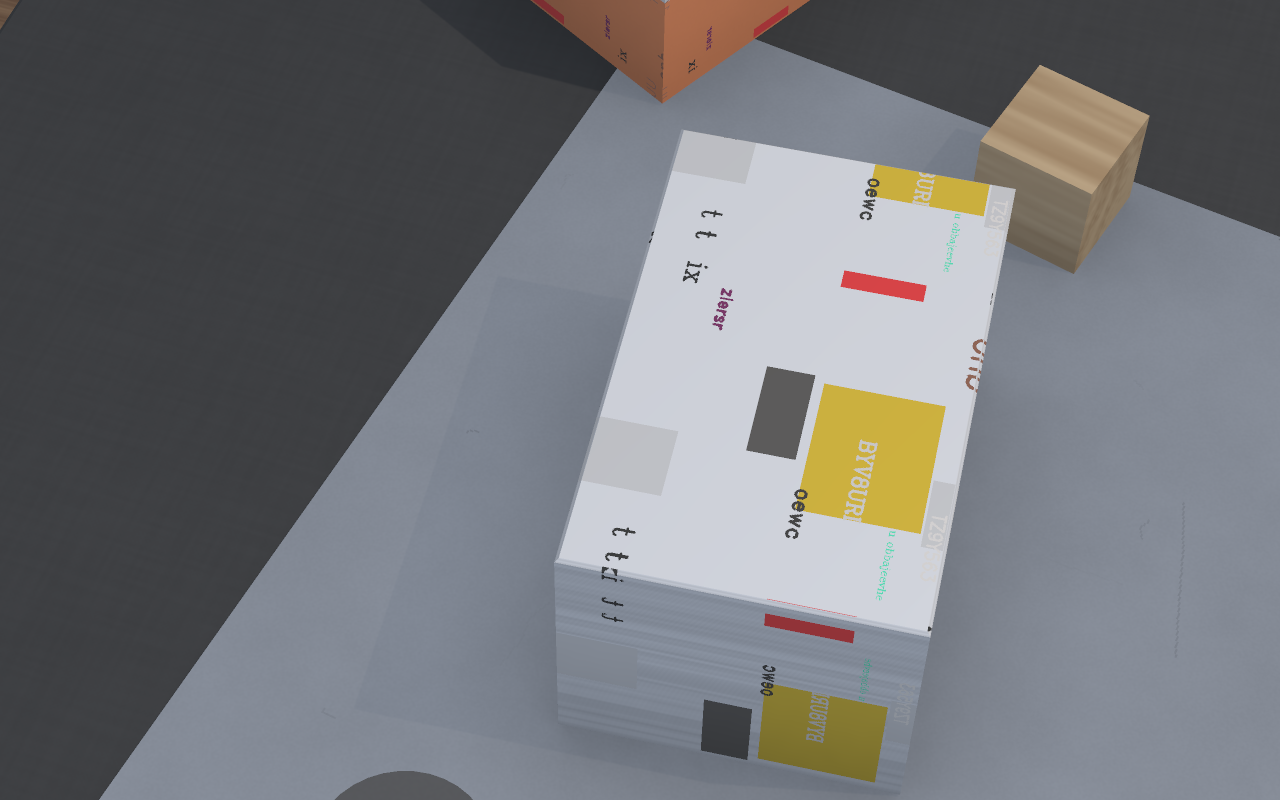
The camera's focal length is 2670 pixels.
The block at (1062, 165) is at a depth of 65.4 cm.
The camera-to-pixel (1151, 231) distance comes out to 68.2 cm.
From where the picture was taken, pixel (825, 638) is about 54.1 cm away.
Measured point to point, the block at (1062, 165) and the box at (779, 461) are 14.2 cm apart.
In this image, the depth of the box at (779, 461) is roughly 55.5 cm.
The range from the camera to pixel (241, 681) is 60.1 cm.
